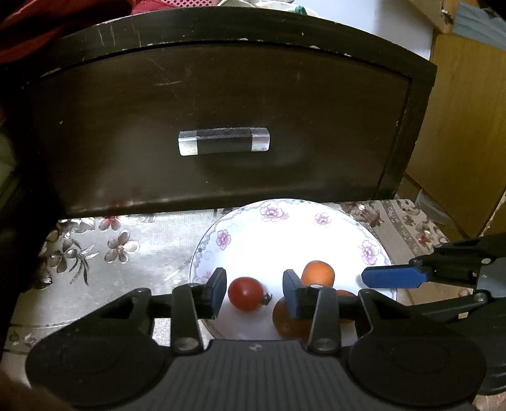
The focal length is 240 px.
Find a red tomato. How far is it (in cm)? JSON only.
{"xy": [245, 293], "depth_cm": 17.5}
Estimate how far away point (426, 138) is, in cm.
64.7
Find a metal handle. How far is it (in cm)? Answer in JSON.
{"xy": [223, 142], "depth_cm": 22.0}
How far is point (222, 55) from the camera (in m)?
0.176
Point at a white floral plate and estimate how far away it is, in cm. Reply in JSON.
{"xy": [284, 230], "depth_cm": 25.4}
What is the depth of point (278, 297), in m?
0.200
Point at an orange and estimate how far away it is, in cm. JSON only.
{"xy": [317, 272], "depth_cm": 18.2}
